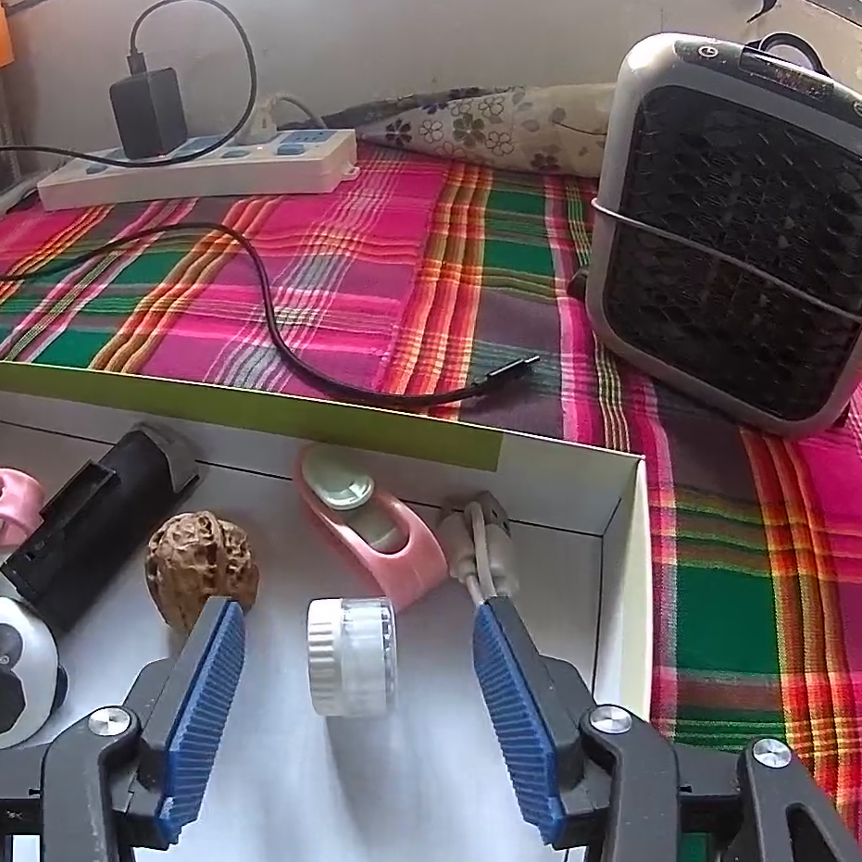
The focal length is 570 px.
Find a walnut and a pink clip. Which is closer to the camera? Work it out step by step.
Walnut: at (200, 555), depth ≈ 13.2 cm
Pink clip: at (5, 500), depth ≈ 15.5 cm
Compare the depths: 13.2 < 15.5
Closer: walnut
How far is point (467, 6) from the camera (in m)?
0.317
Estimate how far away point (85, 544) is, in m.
0.144
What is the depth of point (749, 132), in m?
0.117
